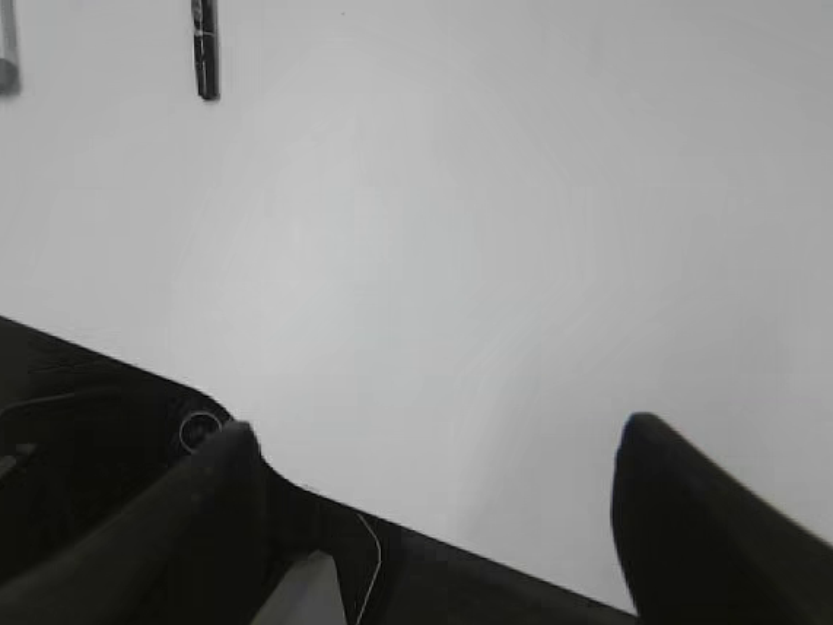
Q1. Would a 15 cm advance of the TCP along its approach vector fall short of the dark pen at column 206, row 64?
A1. yes

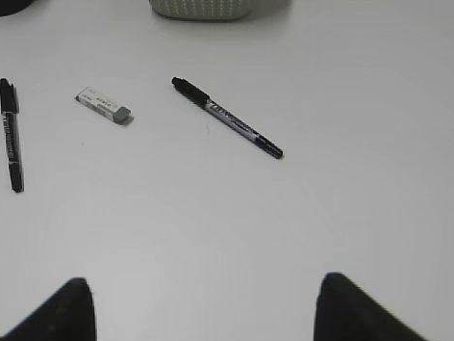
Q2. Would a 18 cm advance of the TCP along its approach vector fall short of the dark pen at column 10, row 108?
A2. yes

